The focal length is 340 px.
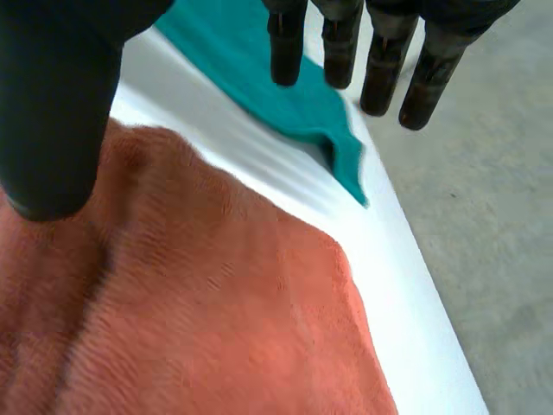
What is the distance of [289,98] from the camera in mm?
471

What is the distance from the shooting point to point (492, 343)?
53.8 cm

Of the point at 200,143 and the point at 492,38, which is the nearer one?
the point at 200,143

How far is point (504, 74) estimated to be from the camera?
0.667 metres

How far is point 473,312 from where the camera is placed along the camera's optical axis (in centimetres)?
57.0

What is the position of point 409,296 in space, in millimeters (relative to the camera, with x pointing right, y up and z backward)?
(192, -130, -479)

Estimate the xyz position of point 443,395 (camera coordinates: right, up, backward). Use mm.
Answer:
(205, -229, -405)

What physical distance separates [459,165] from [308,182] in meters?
0.424

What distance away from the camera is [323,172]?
451 mm

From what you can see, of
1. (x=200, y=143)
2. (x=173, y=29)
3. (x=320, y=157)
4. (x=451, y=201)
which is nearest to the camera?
(x=200, y=143)

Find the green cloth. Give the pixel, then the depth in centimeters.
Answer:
(260, 82), 42.6 centimeters

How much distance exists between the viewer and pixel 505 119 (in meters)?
0.638

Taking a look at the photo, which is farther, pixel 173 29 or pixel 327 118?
pixel 327 118

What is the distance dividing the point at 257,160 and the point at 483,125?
54.8cm

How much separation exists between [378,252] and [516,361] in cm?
28.5

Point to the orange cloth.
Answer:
(217, 321)

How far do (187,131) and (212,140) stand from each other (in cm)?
2.7

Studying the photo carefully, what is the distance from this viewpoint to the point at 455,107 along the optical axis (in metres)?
0.714

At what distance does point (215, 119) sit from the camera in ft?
1.031
